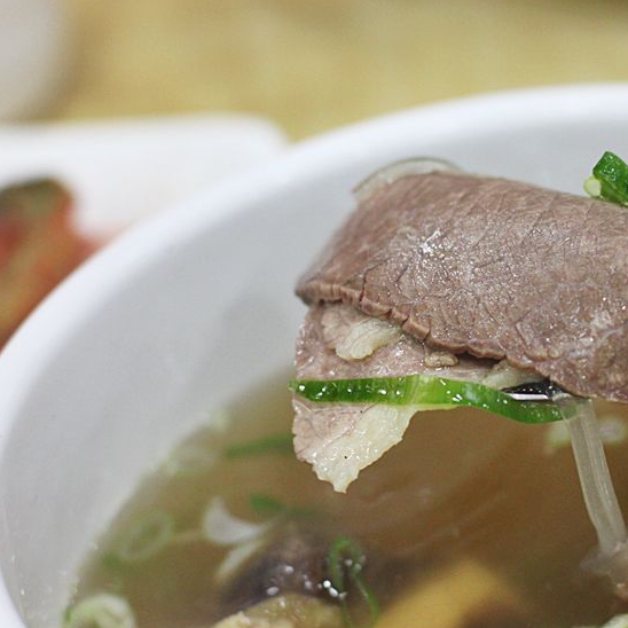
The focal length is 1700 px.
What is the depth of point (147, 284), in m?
0.264
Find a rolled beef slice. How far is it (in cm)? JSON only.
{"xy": [528, 308], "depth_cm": 22.7}
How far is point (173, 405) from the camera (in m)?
0.278
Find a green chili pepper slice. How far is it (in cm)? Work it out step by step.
Position in the image: (426, 394)
Endpoints: (291, 383), (557, 408)
Apparent size = √((557 - 291)² + (408 - 383)²) = 267 px
True size ≈ 3.6 cm
Distance from the camera = focal length · true size / apparent size = 1700 · 3.6 / 267 = 22.9 cm
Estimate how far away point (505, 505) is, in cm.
27.1
